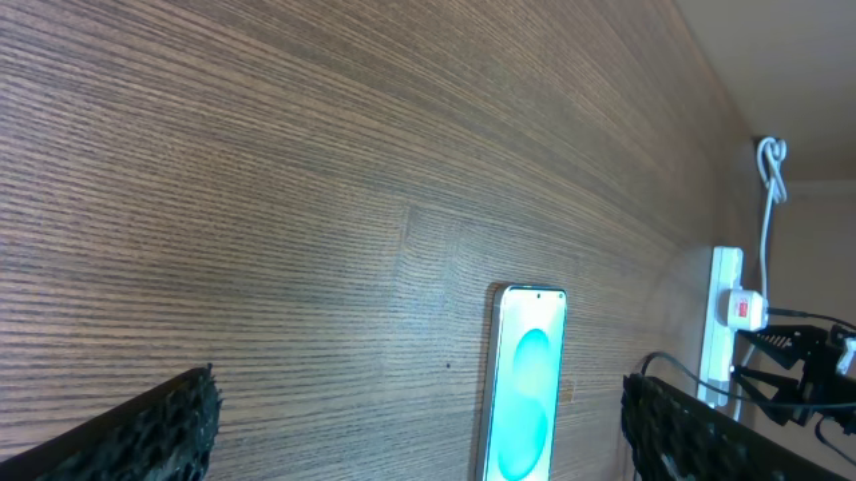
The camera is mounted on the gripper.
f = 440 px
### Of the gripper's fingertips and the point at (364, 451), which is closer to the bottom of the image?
The point at (364, 451) is nearer the bottom of the image than the gripper's fingertips.

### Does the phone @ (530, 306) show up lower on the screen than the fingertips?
No.

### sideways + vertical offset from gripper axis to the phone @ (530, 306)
The sideways and vertical offset from the gripper's axis to the phone @ (530, 306) is 0.062 meters right and 0.080 meters down.

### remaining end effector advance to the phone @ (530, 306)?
In the gripper's forward direction, the gap from the tips to the phone @ (530, 306) measures 0.150 meters.

